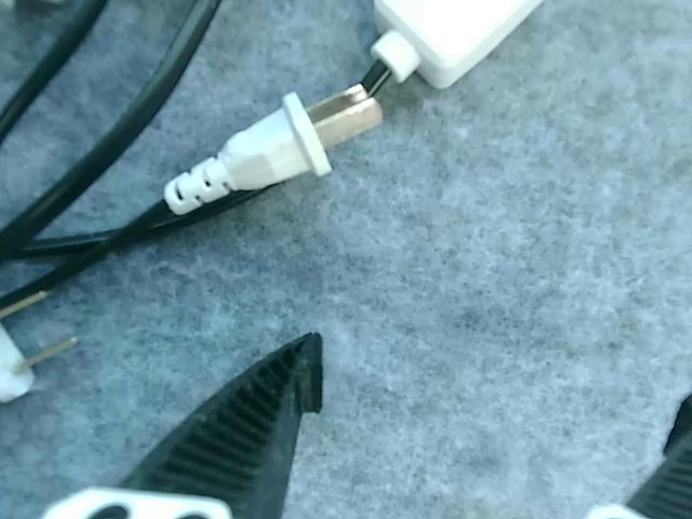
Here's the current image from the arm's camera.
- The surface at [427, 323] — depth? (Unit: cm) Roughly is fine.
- 13 centimetres
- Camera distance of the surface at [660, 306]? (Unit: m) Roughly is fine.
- 0.14 metres
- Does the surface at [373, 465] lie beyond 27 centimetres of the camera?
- Nope
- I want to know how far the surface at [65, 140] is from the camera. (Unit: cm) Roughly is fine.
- 12 centimetres
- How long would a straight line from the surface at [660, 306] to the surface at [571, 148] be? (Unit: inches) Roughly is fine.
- 2 inches
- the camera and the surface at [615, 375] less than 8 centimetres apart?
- Nope
